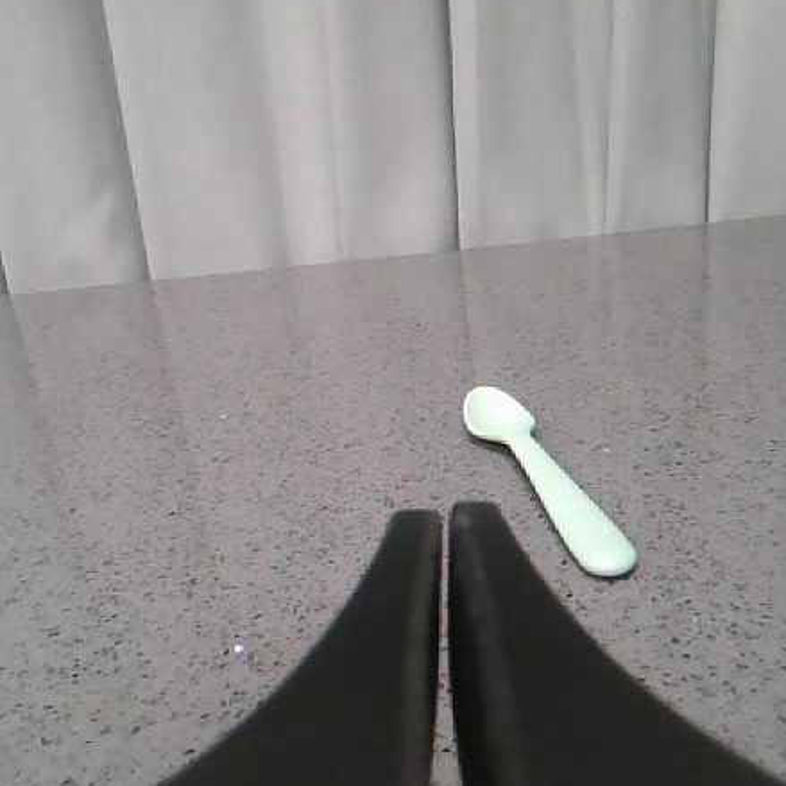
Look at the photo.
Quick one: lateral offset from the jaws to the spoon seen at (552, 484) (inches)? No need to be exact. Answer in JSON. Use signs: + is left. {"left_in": -2}
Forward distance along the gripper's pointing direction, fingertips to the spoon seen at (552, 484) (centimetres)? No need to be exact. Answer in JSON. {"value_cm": 22}
